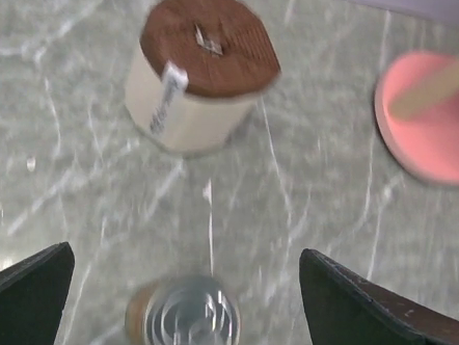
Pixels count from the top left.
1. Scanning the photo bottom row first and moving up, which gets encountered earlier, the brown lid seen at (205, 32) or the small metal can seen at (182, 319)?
The small metal can.
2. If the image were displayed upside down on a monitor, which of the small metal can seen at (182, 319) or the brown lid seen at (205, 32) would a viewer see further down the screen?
The brown lid.
